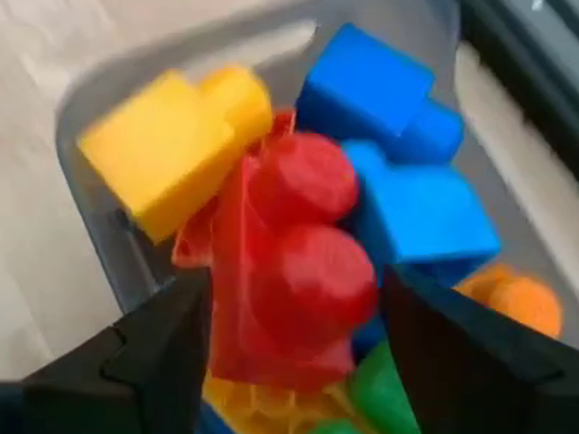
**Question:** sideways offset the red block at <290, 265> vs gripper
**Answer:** left: 0.1 centimetres

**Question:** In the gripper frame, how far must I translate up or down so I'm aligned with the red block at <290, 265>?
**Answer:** up: 0.3 centimetres

